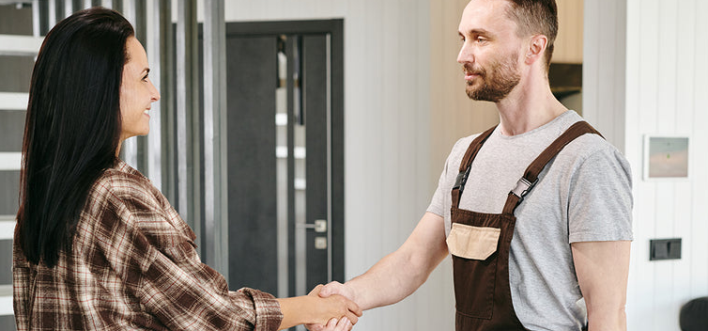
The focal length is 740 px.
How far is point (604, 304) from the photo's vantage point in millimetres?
1558

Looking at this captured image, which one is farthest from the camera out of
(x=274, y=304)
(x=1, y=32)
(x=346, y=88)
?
(x=1, y=32)

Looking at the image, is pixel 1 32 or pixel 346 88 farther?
pixel 1 32

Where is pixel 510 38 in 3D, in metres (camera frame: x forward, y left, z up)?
(1.76, -0.37, 0.31)

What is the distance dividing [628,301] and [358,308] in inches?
49.0

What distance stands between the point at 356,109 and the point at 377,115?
117 mm

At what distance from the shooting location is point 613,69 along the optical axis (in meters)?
2.77

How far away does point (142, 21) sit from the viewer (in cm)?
287

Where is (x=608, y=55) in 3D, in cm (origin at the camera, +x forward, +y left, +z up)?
(279, -97, 42)

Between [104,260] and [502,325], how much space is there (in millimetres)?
866

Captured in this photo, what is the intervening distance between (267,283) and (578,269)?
2764mm

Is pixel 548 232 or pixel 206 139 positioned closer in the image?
pixel 548 232

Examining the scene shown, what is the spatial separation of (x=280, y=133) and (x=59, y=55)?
2.79 metres

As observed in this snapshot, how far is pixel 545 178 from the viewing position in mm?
1650

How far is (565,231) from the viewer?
161cm

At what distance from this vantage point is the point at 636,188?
2765mm

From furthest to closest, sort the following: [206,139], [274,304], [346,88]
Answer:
[346,88] → [206,139] → [274,304]

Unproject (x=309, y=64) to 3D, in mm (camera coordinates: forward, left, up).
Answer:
(4065, 247, 559)

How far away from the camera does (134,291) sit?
1350 mm

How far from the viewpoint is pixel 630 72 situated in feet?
8.93

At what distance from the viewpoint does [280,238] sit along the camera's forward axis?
13.6 feet

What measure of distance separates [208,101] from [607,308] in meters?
1.59

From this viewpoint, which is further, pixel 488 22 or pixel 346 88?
pixel 346 88
